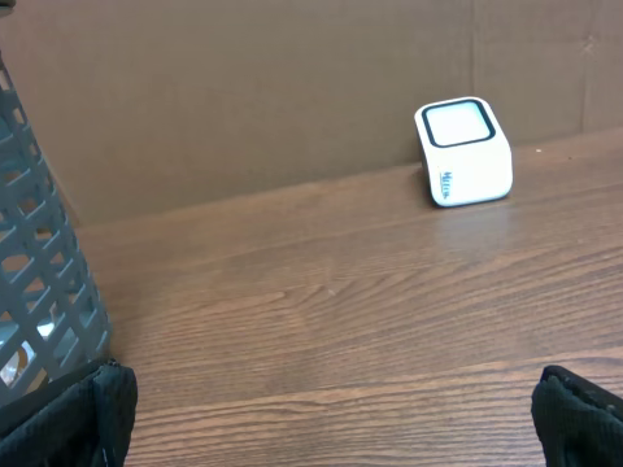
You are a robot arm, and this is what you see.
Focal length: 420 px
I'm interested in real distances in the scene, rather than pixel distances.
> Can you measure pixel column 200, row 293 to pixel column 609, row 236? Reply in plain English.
The segment joining pixel column 200, row 293 and pixel column 609, row 236 has a length of 39.8 cm.
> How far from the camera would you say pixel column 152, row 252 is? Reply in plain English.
The range from the camera to pixel column 152, row 252 is 55.4 cm.
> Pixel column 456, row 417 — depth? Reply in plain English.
The distance between the lens and pixel column 456, row 417 is 26.0 cm.
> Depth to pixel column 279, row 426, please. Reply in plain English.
From the viewpoint of this photo, pixel column 279, row 426 is 28.6 cm away.
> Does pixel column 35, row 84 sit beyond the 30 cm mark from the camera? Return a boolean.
true
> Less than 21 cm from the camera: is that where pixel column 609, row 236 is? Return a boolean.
false
